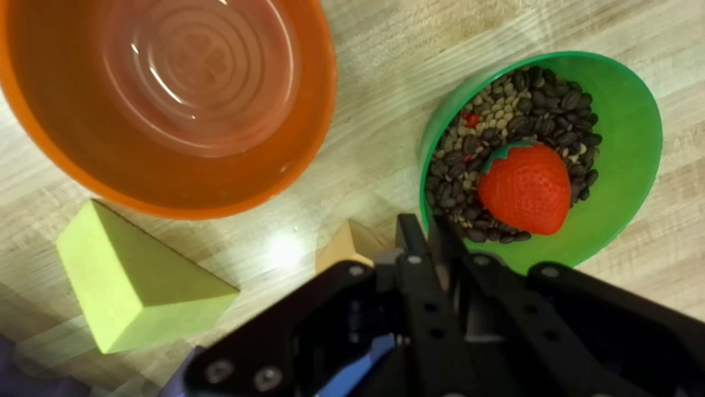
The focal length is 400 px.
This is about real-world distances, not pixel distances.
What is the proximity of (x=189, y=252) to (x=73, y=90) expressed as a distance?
4.27 inches

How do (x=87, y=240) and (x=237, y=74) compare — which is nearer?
(x=237, y=74)

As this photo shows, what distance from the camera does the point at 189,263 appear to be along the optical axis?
0.243 m

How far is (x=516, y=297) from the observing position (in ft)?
0.330

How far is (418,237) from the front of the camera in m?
0.144

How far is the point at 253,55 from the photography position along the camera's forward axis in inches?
7.60

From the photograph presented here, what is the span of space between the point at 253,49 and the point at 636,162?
197 mm

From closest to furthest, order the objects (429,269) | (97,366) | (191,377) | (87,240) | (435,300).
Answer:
(191,377)
(435,300)
(429,269)
(87,240)
(97,366)

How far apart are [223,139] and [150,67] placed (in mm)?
46

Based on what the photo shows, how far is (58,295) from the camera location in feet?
0.809

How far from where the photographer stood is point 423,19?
202 millimetres

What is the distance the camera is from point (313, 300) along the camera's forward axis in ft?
0.344

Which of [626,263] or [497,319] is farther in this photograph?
[626,263]

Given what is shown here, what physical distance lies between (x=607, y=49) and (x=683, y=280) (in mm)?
195

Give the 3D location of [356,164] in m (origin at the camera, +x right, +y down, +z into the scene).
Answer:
(0.002, -0.020, 0.232)

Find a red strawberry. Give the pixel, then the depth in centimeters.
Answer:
[526,190], 19.7 centimeters

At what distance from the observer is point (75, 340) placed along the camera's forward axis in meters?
0.263

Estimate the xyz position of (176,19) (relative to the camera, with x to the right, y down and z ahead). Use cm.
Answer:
(-8.0, -8.1, 18.4)

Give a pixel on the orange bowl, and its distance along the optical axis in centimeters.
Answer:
(220, 187), 19.2 centimeters
